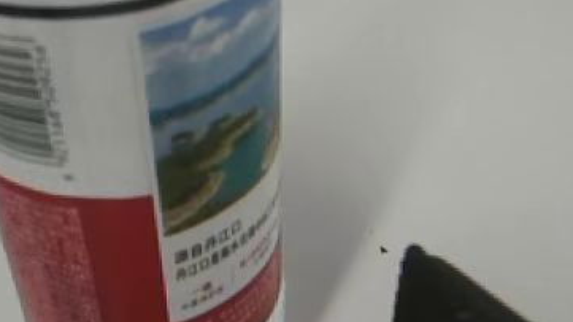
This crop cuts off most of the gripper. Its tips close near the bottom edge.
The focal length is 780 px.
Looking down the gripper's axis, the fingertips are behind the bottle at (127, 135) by 1.6 cm.
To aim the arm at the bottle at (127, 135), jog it 0.6 cm to the left and 2.3 cm up.
